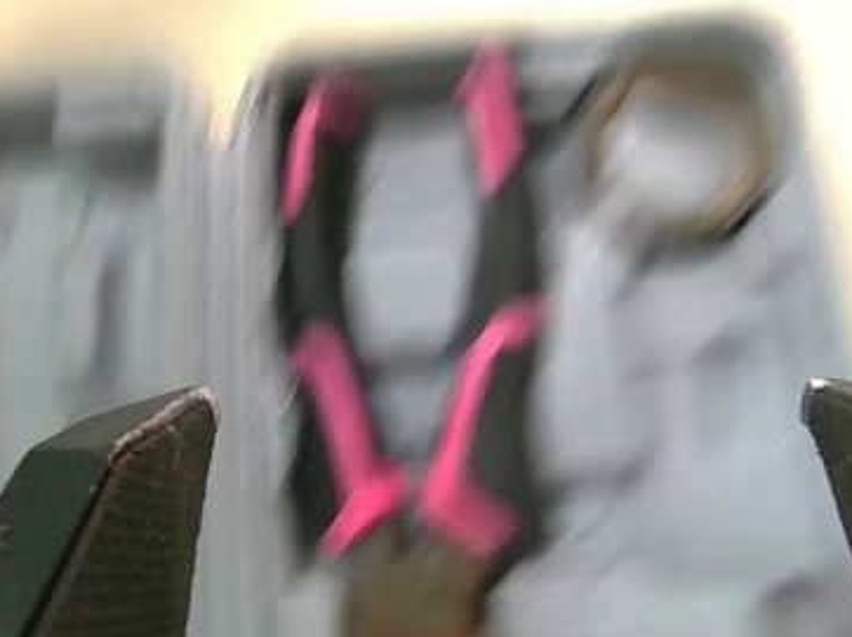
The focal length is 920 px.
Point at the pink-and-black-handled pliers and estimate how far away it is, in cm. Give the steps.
Pixel: (424, 539)
Edges: (296, 474), (528, 455)
Apparent size = sqrt((528 - 296)^2 + (474 - 455)^2) = 233 px
Real size ≈ 4.7 cm
Distance = focal length * real size / apparent size = 920 * 4.7 / 233 = 18.6 cm
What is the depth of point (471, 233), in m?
0.200
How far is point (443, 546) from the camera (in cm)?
17.6
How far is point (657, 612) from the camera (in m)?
0.173
